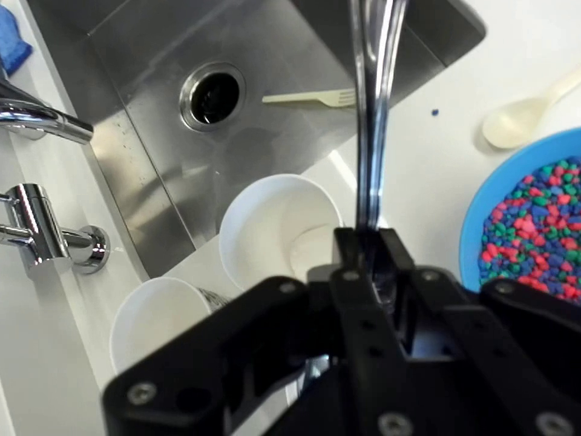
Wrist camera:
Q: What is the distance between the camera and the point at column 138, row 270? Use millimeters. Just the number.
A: 474
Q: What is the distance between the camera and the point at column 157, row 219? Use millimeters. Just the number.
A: 673
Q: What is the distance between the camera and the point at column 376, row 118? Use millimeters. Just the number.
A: 149
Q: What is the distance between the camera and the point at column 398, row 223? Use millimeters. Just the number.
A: 387
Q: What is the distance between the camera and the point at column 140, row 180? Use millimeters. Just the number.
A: 698
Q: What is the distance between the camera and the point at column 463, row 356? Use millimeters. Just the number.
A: 91
